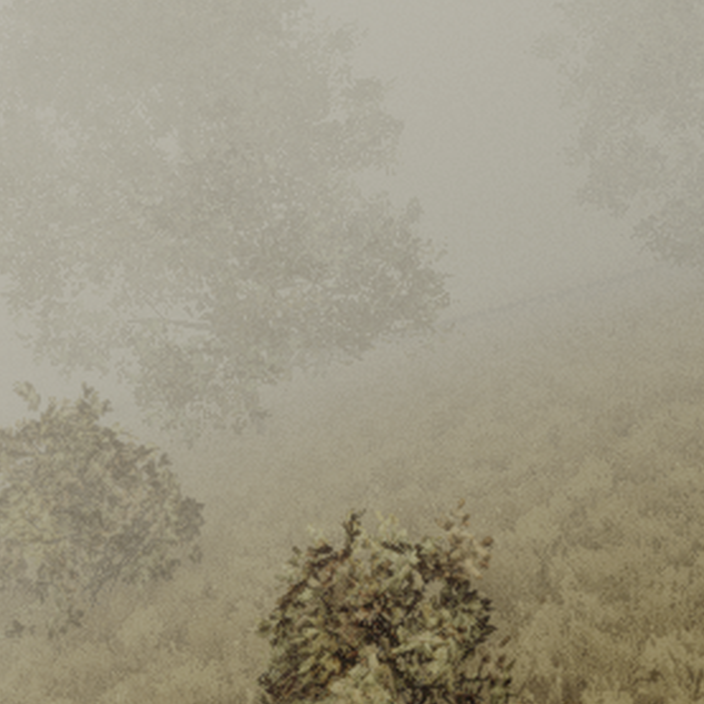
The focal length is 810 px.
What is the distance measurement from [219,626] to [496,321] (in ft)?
109

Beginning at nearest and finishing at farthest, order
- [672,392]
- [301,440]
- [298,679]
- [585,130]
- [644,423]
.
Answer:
[298,679] < [644,423] < [672,392] < [301,440] < [585,130]

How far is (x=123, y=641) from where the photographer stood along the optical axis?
453 inches

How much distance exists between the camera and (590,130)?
111 ft

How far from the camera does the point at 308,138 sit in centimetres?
2552

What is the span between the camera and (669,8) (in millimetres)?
25435

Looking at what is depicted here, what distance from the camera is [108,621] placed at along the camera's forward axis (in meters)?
11.7

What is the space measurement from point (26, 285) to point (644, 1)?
25.1m

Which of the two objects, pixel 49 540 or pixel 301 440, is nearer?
pixel 49 540

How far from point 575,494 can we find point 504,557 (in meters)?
2.30

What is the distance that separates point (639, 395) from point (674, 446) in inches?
155

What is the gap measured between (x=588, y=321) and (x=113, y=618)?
80.4 feet

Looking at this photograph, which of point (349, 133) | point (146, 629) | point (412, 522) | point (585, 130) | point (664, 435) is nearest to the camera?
point (146, 629)

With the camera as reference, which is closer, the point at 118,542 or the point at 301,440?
the point at 118,542

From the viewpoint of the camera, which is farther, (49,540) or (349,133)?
(349,133)

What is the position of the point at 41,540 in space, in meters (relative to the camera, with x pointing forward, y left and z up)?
(11.29, 4.29, -2.50)

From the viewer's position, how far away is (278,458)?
2045cm

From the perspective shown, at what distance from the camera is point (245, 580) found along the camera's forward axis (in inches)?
496

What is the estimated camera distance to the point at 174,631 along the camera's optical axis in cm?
1159

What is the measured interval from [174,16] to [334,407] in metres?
12.2

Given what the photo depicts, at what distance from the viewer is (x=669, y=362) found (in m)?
21.5
